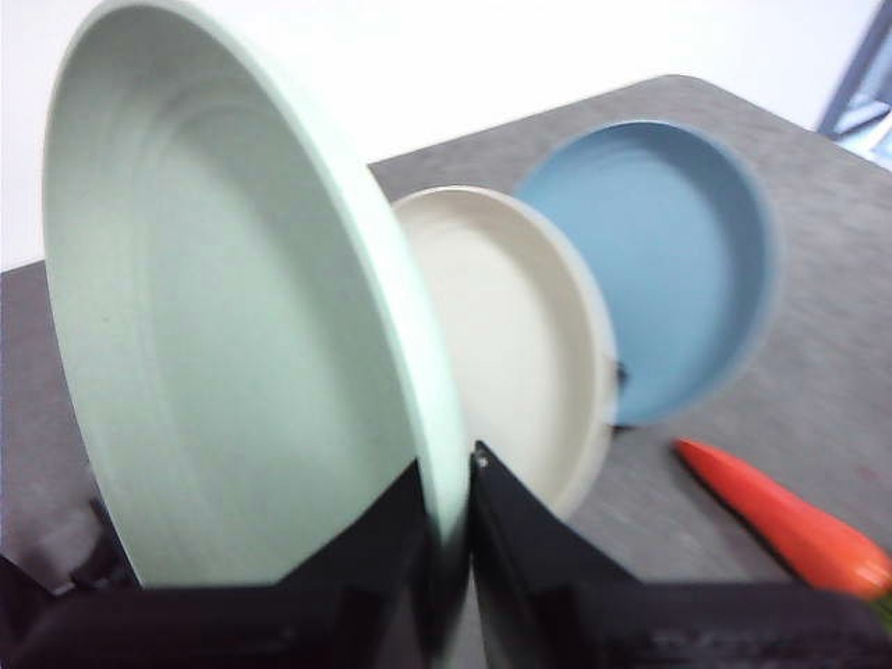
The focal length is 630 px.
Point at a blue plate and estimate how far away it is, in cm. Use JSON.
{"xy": [661, 209], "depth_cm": 41.9}
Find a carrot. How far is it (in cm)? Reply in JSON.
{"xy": [834, 558], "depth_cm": 36.8}
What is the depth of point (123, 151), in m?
0.181
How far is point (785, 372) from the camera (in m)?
0.516
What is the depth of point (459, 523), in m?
0.104
